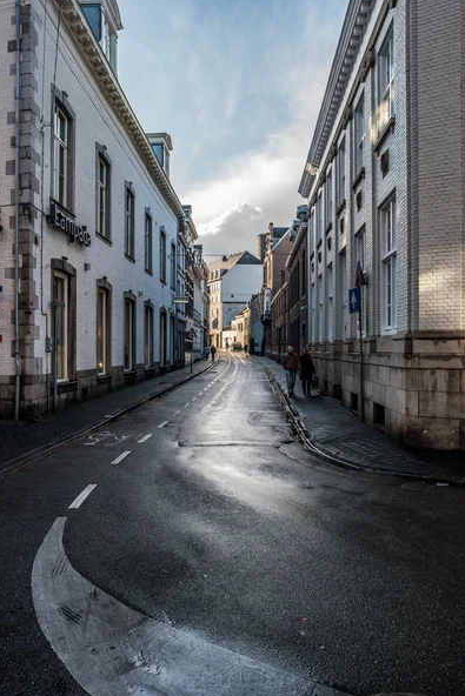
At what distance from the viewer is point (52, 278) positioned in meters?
13.0

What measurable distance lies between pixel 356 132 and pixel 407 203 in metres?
6.88

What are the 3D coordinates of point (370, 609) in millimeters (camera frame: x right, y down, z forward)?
(904, 1719, 3257)

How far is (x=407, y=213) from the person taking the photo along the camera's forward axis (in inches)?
352

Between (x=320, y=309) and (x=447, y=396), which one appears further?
(x=320, y=309)

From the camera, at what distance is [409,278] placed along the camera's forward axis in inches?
350

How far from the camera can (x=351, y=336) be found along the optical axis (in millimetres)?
14302

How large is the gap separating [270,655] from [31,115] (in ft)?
40.6

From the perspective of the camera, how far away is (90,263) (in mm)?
15822

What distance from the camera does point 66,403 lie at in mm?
13733

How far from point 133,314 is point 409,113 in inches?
618

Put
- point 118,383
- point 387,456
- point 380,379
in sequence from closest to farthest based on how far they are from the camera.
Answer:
1. point 387,456
2. point 380,379
3. point 118,383

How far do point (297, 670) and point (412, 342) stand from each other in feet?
22.4

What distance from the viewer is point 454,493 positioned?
6.21 m

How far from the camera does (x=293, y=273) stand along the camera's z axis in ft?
123

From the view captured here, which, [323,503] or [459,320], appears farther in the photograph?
[459,320]

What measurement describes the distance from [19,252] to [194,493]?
8183 mm

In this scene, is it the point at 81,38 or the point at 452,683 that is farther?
the point at 81,38

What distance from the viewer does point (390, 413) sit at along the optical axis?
9.54 metres

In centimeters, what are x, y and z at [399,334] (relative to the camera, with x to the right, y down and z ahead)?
(308, -25, 917)

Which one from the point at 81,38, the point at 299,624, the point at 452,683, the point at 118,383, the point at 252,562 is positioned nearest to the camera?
the point at 452,683

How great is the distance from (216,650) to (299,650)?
1.54 feet

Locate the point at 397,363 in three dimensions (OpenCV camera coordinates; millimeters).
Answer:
(3009, 291, 9073)
